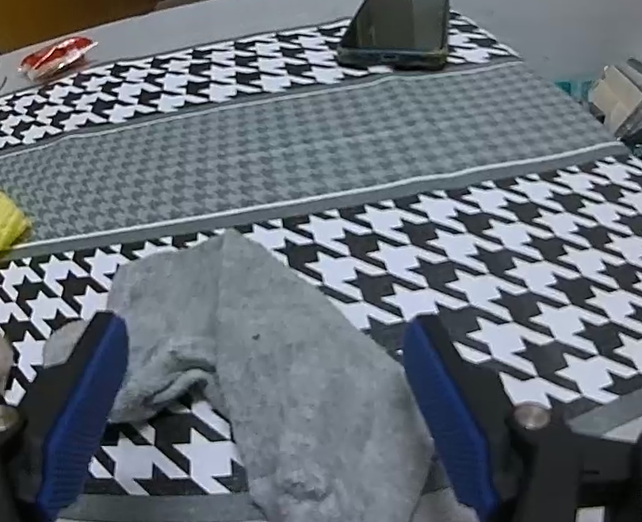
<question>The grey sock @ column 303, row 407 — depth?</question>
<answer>Approximately 123 millimeters.</answer>
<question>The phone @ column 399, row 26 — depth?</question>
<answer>Approximately 329 millimeters.</answer>
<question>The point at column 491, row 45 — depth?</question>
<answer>Approximately 320 millimeters.</answer>
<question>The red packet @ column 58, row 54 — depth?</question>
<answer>Approximately 363 millimeters.</answer>
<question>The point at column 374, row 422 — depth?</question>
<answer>Approximately 124 millimeters.</answer>
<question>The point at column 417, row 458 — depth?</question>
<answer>Approximately 121 millimeters.</answer>
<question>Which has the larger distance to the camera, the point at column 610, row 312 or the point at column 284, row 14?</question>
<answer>The point at column 284, row 14.</answer>
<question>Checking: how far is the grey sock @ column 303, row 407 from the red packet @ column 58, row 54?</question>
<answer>Approximately 399 millimeters.</answer>
